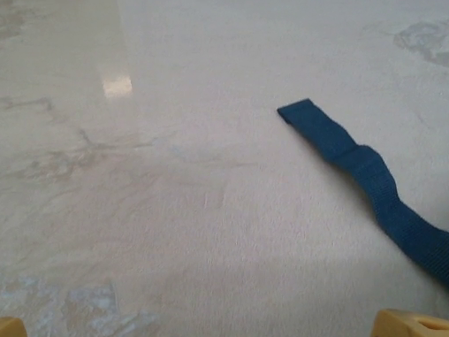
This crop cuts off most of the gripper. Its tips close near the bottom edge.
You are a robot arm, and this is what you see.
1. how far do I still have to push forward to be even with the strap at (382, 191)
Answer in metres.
0.104m.
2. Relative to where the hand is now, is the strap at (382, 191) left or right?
Right.
